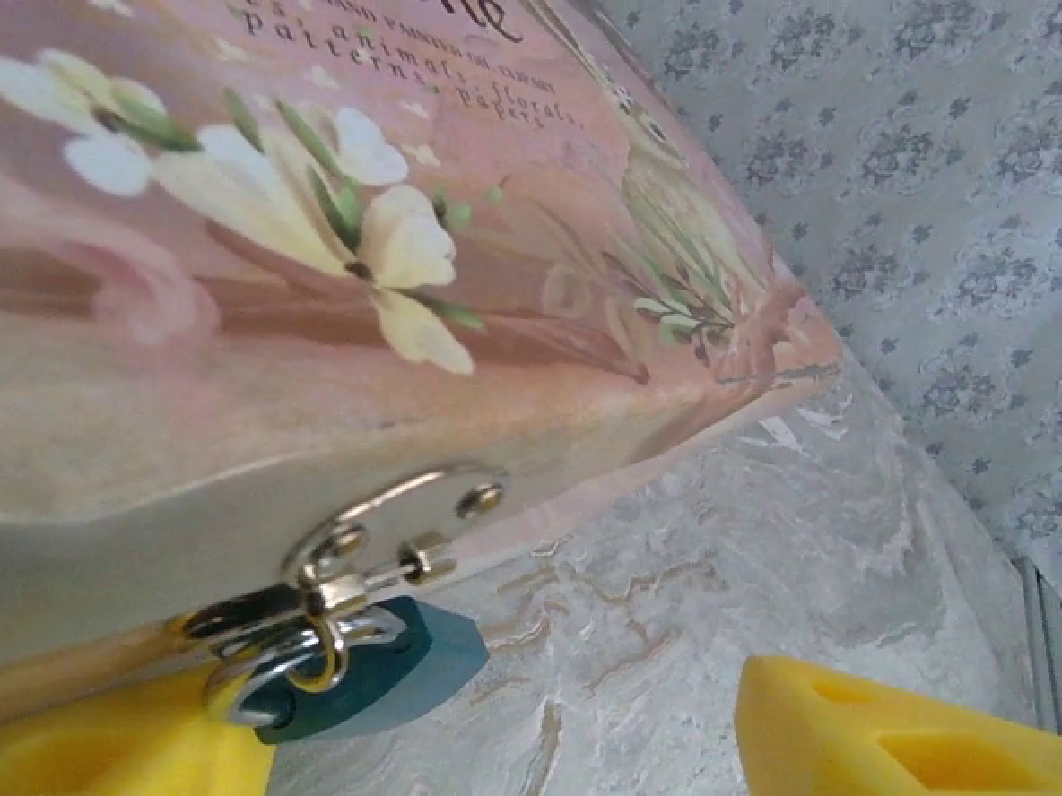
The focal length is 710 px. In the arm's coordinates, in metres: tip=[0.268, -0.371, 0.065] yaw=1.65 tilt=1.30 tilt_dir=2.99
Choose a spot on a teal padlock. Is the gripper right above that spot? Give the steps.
Teal padlock: at (390, 667)
Spot straight below the gripper: (336, 783)
Offset right in the image ≈ -0.019 m (as if seen from straight overhead; perspective puts the point's pixel right of the landing spot)
Offset up in the image ≈ -0.003 m
Image right, in the arm's axes = (cos(yaw), sin(yaw)) = (cos(1.65), sin(1.65)) = (-0.079, 0.997)
Image up, in the arm's axes = (-sin(yaw), cos(yaw)) = (-0.997, -0.079)
Move = offset right · image right + offset up · image up = -0.019 · (-0.079, 0.997) + (-0.003) · (-0.997, -0.079) = (0.004, -0.019) m
Target = tip + move = (0.268, -0.371) + (0.004, -0.019) = (0.272, -0.390) m
Length of the move = √(0.004² + (-0.019)²) = 0.019 m
Lined up (within 0.02 m)? 0.019 < 0.02, so yes
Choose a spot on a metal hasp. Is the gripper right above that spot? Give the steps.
Metal hasp: at (384, 520)
Spot straight below the gripper: (336, 783)
Offset right in the image ≈ -0.033 m (as if seen from straight overhead; perspective puts the point's pixel right of the landing spot)
Offset up in the image ≈ -0.001 m
Image right, in the arm's axes = (cos(yaw), sin(yaw)) = (cos(1.65), sin(1.65)) = (-0.079, 0.997)
Image up, in the arm's axes = (-sin(yaw), cos(yaw)) = (-0.997, -0.079)
Move = offset right · image right + offset up · image up = -0.033 · (-0.079, 0.997) + (-0.001) · (-0.997, -0.079) = (0.004, -0.033) m
Target = tip + move = (0.268, -0.371) + (0.004, -0.033) = (0.272, -0.404) m
Length of the move = √(0.004² + (-0.033)²) = 0.033 m
Lined up (within 0.02 m)? 0.033 ≥ 0.02, so no
